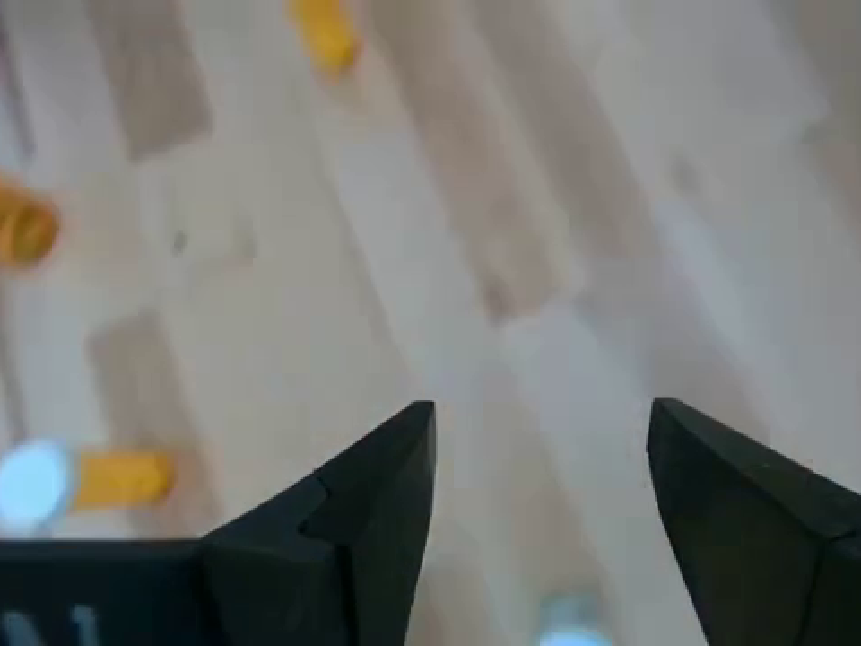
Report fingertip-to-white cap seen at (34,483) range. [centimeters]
Close to 18.1 centimetres.
